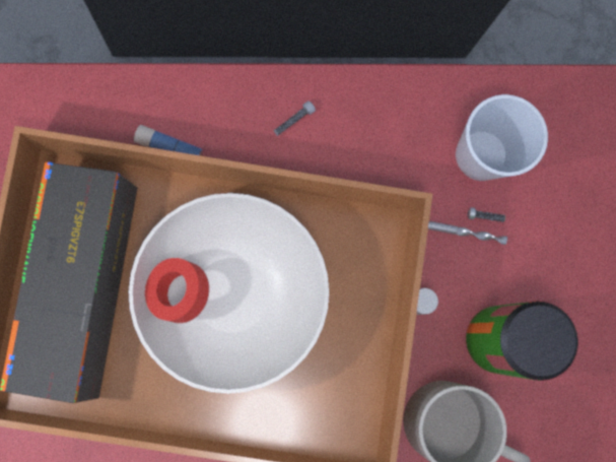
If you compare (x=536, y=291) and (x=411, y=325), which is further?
(x=536, y=291)

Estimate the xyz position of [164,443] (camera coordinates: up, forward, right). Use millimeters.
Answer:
(-185, 709, -125)

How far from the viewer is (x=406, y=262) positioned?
0.789 m

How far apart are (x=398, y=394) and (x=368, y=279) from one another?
12.6cm

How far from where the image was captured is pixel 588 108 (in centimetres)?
83.9

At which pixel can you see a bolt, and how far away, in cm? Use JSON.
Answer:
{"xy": [484, 215], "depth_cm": 80.9}

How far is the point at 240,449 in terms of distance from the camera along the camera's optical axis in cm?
74.5

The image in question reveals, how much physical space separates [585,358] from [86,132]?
0.539 m

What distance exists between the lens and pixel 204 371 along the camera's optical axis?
0.748 m

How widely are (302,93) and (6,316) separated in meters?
0.360

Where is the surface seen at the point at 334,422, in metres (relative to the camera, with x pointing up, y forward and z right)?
(-0.183, 0.781, 0.025)

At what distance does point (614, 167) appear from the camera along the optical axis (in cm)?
83.3

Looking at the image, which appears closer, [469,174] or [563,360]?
[563,360]

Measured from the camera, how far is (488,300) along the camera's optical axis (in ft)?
2.652

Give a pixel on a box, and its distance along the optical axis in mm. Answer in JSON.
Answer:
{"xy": [70, 284], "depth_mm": 708}

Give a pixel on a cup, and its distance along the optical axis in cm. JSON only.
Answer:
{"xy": [501, 139], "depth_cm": 82.1}

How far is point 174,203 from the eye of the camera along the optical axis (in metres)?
0.797

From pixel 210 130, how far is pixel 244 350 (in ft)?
0.722

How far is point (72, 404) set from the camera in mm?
767

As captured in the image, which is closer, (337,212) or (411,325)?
(411,325)

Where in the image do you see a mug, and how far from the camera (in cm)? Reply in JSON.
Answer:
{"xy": [458, 429], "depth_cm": 78.7}
